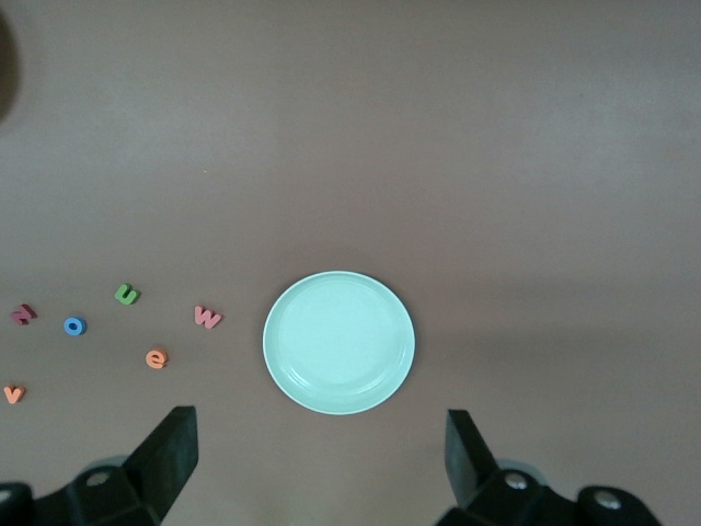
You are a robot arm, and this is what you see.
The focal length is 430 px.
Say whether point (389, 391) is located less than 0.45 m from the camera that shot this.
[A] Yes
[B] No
B
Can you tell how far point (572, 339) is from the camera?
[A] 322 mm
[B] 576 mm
B
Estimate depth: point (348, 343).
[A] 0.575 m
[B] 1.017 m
A
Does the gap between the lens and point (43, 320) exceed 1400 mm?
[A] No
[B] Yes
A
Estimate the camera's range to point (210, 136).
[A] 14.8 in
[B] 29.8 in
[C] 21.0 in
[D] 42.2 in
C
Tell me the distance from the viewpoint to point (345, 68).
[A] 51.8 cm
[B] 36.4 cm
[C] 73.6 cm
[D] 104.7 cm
A
